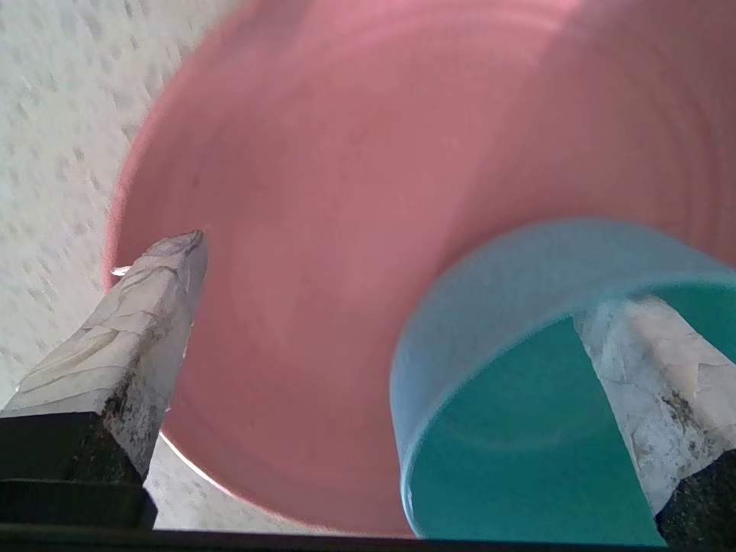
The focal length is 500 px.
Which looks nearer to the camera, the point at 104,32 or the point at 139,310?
the point at 139,310

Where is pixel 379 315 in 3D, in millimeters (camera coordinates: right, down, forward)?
(4, 13, 168)

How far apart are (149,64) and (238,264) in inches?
2.34

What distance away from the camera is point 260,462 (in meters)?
0.17

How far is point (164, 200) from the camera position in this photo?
0.13 metres

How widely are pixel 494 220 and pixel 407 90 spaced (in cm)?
4.9

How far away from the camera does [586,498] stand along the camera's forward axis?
179 millimetres

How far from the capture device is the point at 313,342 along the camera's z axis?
16.9cm

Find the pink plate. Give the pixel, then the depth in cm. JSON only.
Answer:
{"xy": [389, 192], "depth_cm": 15.0}

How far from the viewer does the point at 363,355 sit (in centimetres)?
17.4

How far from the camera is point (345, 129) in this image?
0.455ft

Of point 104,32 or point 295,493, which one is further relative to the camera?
point 295,493

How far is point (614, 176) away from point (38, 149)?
0.553ft

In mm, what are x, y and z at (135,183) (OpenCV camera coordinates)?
(-57, -22, 119)

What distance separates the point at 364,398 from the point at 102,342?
11.1 cm

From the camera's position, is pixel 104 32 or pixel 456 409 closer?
pixel 104 32

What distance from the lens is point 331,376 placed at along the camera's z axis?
176mm

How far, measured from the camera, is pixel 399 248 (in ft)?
0.52
